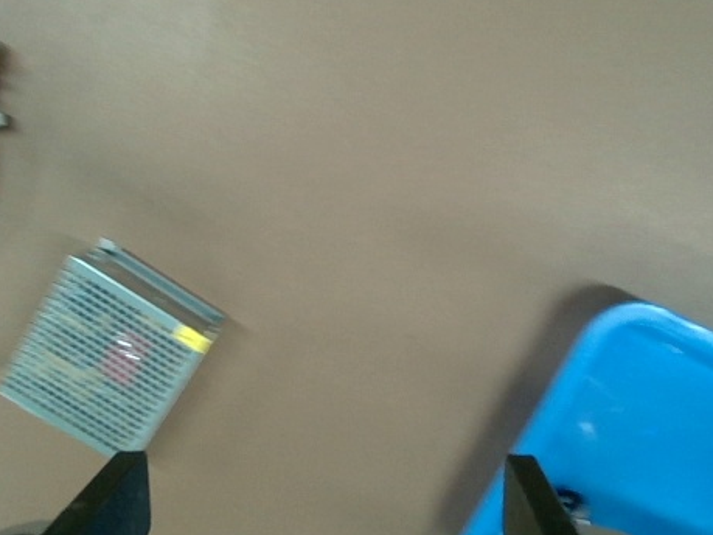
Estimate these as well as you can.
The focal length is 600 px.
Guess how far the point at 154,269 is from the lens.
about 16.1 inches

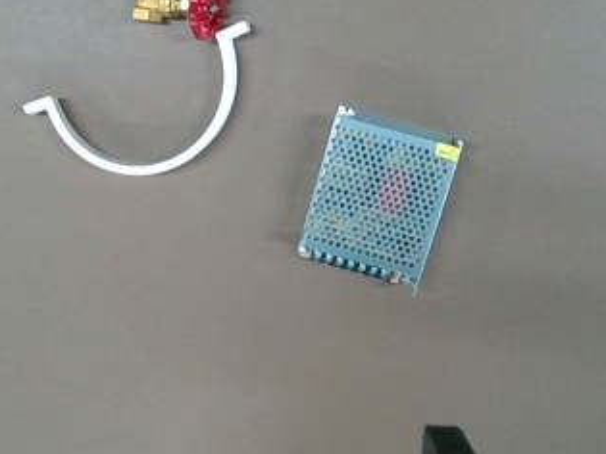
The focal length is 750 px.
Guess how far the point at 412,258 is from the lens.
about 23.7 inches

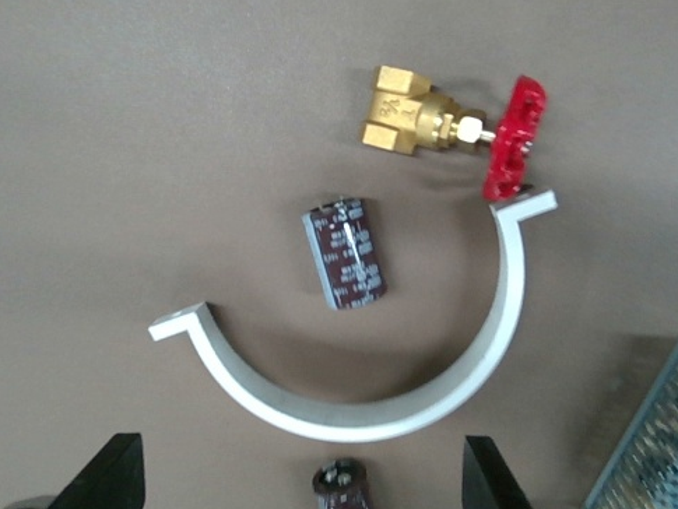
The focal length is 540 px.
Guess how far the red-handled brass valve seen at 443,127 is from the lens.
about 9.0 inches

